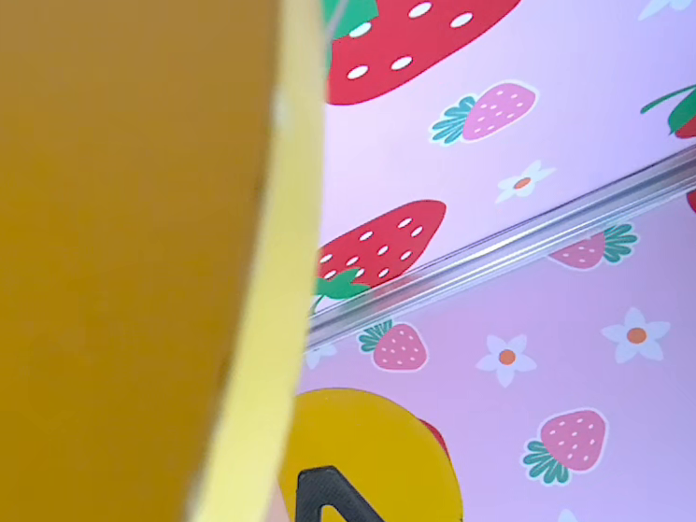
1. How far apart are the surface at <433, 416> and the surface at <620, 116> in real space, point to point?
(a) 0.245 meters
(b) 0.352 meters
(b)
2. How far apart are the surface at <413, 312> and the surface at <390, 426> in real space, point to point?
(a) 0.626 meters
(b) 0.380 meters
(b)
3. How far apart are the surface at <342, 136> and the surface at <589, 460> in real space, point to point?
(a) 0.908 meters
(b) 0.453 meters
(b)
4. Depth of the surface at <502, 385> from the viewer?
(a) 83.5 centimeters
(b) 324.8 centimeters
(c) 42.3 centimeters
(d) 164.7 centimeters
(a)
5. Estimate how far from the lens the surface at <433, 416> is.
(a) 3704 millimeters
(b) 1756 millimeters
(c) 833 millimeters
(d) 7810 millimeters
(c)
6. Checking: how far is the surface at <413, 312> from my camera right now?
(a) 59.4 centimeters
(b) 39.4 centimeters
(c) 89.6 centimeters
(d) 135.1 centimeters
(c)
